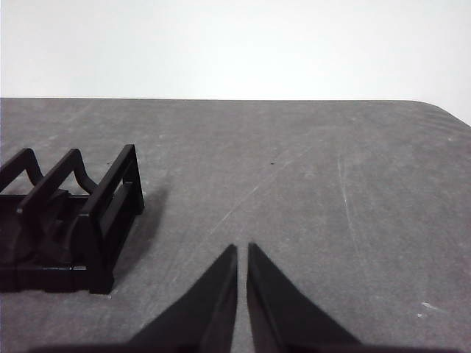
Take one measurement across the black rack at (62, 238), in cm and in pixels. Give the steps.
True span ≈ 13.1 cm
Edge pixels: (72, 149), (72, 290)
Apparent span = 290 − 149 = 141 px
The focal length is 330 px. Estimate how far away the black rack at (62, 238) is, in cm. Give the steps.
Depth = focal length × true span ÷ apparent span = 330 × 13.1 ÷ 141 = 30.7 cm
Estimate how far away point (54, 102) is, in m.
0.68
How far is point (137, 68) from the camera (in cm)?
68.5
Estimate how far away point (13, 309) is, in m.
0.25
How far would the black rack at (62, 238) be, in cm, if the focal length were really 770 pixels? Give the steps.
Depth = focal length × true span ÷ apparent span = 770 × 13.1 ÷ 141 = 71.5 cm
